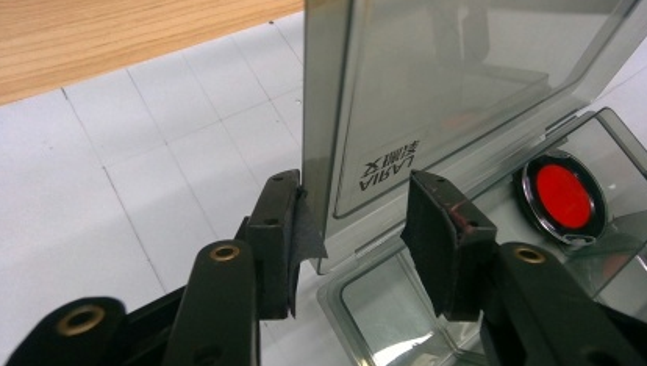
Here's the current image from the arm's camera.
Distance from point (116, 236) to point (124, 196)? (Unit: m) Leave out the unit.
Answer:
0.019
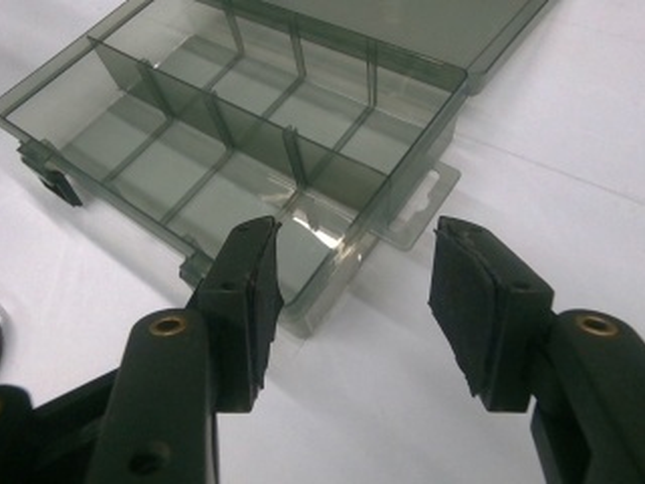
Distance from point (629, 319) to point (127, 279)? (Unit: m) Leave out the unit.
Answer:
0.214
